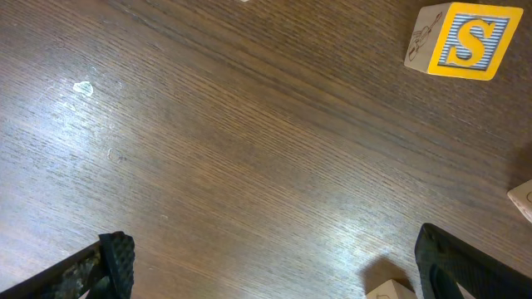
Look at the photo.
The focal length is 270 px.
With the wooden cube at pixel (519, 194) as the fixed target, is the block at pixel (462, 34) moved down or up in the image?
Down.

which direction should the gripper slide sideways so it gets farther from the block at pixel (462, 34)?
Left.

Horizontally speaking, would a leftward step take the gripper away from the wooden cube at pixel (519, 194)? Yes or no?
Yes.

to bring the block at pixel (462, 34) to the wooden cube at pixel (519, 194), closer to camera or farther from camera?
Farther.

